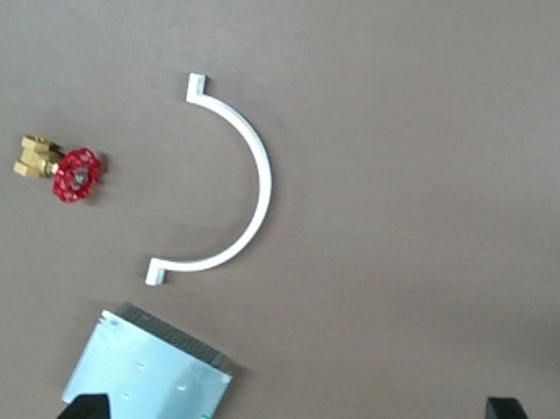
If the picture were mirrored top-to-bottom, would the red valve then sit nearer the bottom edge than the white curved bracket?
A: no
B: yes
A

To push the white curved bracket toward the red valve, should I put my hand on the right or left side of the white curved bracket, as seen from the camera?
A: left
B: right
B

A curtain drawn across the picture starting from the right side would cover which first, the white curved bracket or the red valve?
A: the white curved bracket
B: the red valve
A

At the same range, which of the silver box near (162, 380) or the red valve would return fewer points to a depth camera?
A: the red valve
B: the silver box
A

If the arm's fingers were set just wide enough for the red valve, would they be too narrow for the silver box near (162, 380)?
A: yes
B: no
A

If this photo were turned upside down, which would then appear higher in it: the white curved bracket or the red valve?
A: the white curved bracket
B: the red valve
B

